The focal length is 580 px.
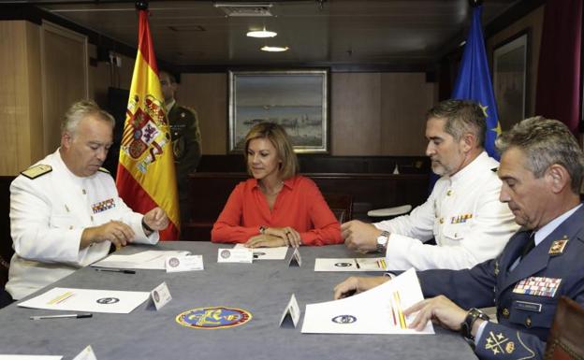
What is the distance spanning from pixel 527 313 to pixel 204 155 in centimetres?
889

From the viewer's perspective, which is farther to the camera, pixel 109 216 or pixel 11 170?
pixel 11 170

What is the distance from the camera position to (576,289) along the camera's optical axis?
149cm

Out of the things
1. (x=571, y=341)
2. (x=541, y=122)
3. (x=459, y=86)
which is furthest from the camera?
(x=459, y=86)

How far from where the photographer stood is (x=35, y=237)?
2.42 metres

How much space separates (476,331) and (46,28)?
17.6 ft

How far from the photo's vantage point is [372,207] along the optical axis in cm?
553

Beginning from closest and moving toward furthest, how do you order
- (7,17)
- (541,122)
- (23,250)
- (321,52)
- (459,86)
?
1. (541,122)
2. (23,250)
3. (459,86)
4. (7,17)
5. (321,52)

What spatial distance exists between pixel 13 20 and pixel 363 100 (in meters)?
6.10

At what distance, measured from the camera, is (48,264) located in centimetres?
252

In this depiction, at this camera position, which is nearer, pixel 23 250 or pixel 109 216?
pixel 23 250

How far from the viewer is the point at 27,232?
2.44 meters

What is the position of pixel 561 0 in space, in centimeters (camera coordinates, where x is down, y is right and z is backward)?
(-124, 186, -398)

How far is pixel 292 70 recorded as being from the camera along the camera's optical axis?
9914mm

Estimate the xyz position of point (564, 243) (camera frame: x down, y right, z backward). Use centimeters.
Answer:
(18, 75, -159)

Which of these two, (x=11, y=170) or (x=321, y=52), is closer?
(x=11, y=170)

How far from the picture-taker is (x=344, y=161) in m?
10.0

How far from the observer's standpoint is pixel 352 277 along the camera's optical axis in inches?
75.6

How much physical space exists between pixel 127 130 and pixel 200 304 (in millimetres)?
2795

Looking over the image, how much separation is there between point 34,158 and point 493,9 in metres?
4.61

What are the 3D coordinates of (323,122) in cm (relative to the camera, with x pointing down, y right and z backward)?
(-101, 55, -1020)

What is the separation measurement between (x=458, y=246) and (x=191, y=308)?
3.61 feet

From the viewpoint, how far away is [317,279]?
2.11 m
